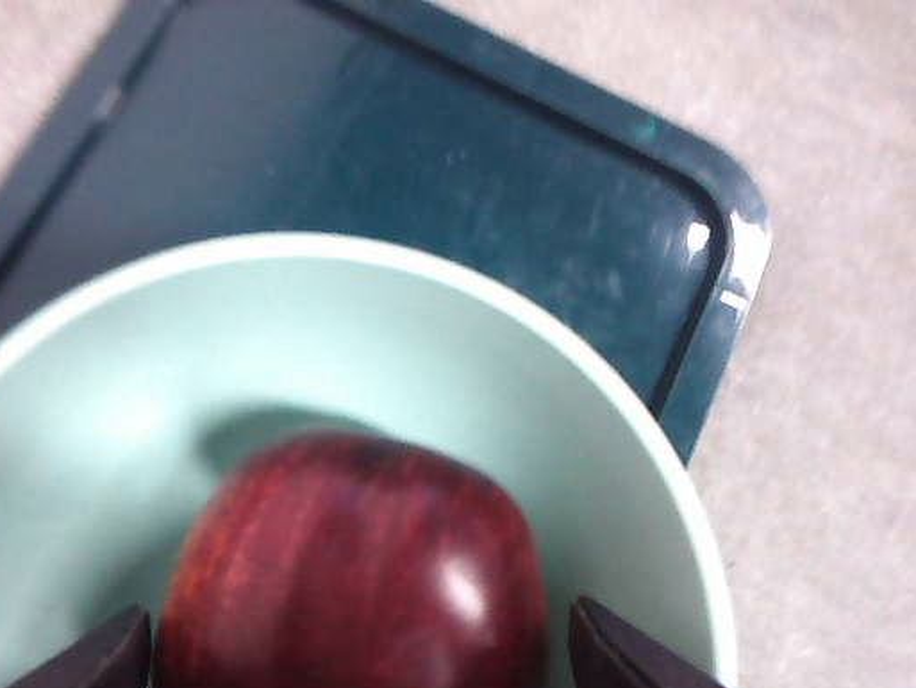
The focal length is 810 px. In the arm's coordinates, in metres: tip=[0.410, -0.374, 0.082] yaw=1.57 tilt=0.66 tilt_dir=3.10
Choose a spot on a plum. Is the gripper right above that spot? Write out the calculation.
Plum: at (354, 635)
Spot straight below the gripper: (370, 624)
Gap right in the image ≈ -0.002 m
Gap up in the image ≈ -0.003 m
Image right, in the arm's axes = (cos(yaw), sin(yaw)) = (cos(1.57), sin(1.57)) = (0.001, 1.000)
Image up, in the arm's axes = (-sin(yaw), cos(yaw)) = (-1.000, 0.001)
Move = gap right × image right + gap up × image up = -0.002 × (0.001, 1.000) + (-0.003) × (-1.000, 0.001) = (0.003, -0.002) m
New position = tip + move = (0.410, -0.374) + (0.003, -0.002) = (0.413, -0.376) m
Distance to move = √(0.003² + (-0.002)²) = 0.004 m
Lined up (within 0.02 m)? 0.004 < 0.02, so yes
